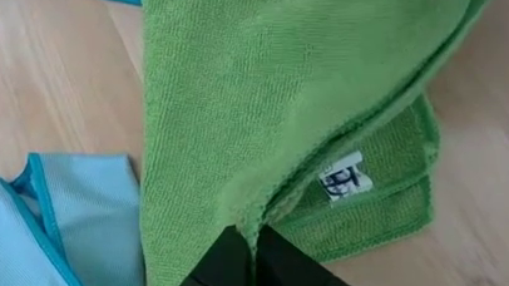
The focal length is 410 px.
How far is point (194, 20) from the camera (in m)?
0.216
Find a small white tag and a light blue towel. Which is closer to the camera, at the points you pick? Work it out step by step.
Small white tag: at (344, 181), depth ≈ 18.1 cm
Light blue towel: at (34, 264), depth ≈ 21.4 cm
Compare the depths: 18.1 < 21.4
Answer: small white tag
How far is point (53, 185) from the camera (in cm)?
23.0
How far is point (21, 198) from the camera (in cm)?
24.8
